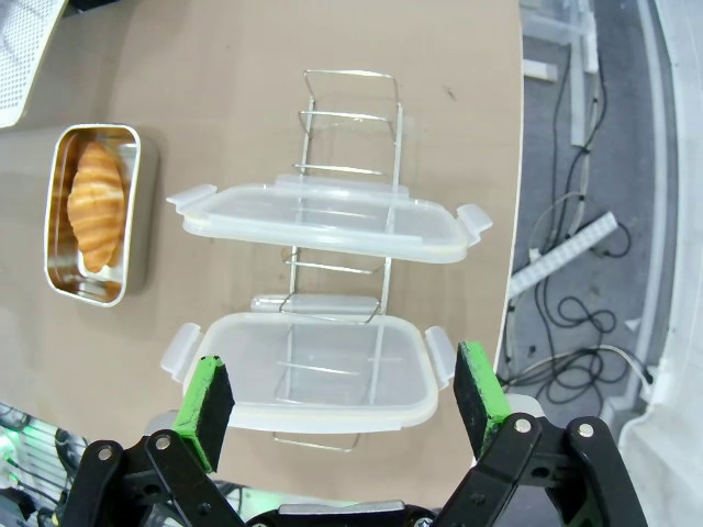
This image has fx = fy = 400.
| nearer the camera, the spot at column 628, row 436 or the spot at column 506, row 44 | The spot at column 506, row 44. |
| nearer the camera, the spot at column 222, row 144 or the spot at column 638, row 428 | The spot at column 222, row 144. |
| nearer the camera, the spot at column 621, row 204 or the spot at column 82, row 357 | The spot at column 82, row 357. |
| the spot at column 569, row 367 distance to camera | 50 inches. |
